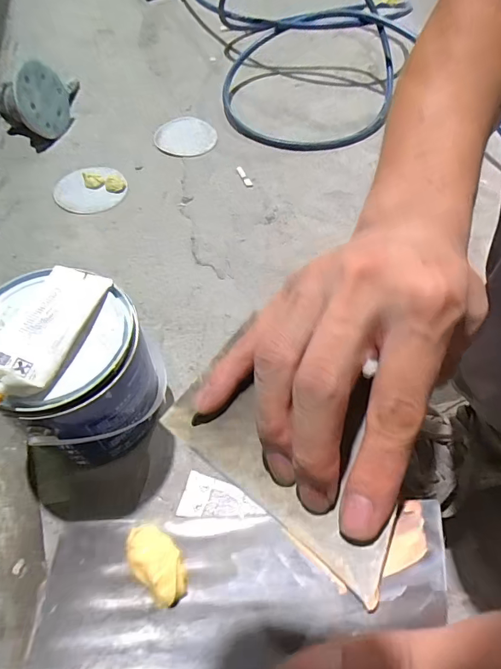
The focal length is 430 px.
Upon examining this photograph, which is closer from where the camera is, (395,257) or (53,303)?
(395,257)

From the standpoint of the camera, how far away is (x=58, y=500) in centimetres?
45.0

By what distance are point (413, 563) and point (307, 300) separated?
105 mm

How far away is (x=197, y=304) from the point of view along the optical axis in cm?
59.6

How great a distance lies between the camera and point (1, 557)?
1.345 ft

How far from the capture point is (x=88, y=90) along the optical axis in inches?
33.75

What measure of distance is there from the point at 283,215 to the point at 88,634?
0.64 meters

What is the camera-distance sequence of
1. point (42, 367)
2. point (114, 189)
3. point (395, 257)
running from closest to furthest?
point (395, 257) < point (42, 367) < point (114, 189)

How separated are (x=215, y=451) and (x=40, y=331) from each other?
0.769ft

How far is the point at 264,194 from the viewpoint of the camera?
72.3 cm

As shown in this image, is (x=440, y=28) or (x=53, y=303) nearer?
(x=440, y=28)

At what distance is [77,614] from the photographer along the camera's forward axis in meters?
0.14

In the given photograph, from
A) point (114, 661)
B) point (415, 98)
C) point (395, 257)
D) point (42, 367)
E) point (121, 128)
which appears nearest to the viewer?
point (114, 661)

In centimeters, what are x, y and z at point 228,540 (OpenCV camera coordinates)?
(-0.8, 7.8, 16.2)

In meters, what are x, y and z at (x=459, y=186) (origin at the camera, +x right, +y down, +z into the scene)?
(0.111, -0.078, 0.228)

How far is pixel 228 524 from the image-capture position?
169mm

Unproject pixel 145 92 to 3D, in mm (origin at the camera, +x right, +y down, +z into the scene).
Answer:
(-216, -499, 884)

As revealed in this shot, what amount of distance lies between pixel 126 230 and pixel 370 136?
1.640 ft

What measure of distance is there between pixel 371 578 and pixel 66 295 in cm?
33.7

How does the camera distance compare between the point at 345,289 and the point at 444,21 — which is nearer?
the point at 345,289

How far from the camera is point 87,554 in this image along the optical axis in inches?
6.15

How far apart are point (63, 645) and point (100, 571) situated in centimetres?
2.3

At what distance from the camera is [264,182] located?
0.74 m
